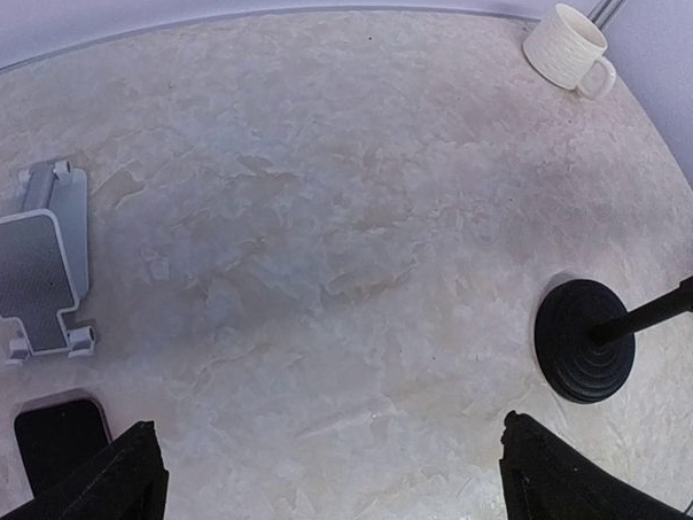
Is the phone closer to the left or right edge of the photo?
left
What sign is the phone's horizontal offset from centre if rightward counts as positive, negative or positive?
negative
